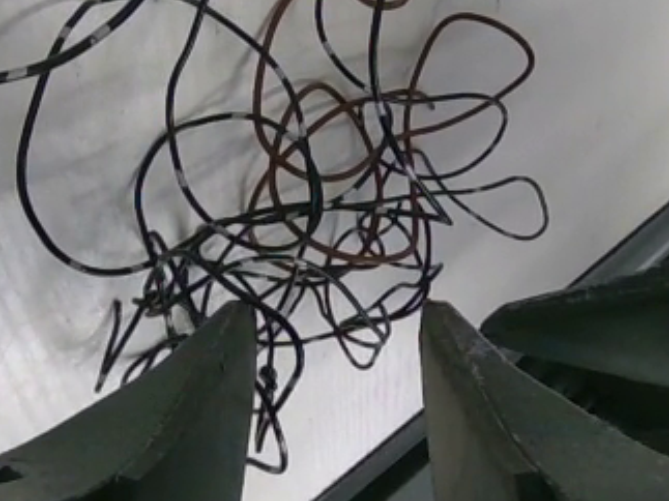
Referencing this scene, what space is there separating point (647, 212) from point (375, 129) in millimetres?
240

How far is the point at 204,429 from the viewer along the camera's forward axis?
9.6cm

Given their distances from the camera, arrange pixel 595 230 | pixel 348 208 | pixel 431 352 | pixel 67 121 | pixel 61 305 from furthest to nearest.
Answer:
pixel 595 230
pixel 348 208
pixel 61 305
pixel 67 121
pixel 431 352

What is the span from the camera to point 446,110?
24.8 centimetres

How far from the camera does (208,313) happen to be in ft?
0.705

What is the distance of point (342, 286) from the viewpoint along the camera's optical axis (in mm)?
251

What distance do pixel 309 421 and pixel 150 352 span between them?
0.086 metres

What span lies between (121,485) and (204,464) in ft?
0.099

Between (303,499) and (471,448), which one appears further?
(303,499)

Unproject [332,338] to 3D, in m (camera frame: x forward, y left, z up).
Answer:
(0.263, 0.001, -0.028)

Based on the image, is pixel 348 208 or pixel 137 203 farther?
pixel 348 208

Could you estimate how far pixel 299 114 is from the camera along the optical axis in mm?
202

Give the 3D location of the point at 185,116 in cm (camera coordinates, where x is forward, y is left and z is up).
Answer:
(17.9, 3.3, 2.9)

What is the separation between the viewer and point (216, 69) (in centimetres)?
17.8

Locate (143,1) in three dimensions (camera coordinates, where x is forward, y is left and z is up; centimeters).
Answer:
(15.8, 3.7, 4.9)

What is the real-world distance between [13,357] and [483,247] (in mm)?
182

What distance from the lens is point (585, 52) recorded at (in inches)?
11.45

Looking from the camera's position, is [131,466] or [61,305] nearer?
[131,466]

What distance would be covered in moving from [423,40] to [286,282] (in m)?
0.078

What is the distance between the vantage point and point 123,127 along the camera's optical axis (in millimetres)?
169

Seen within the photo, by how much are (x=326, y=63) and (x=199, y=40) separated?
0.133 feet

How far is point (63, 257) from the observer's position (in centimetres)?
17.4

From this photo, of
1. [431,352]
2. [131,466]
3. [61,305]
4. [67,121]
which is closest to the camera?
[131,466]
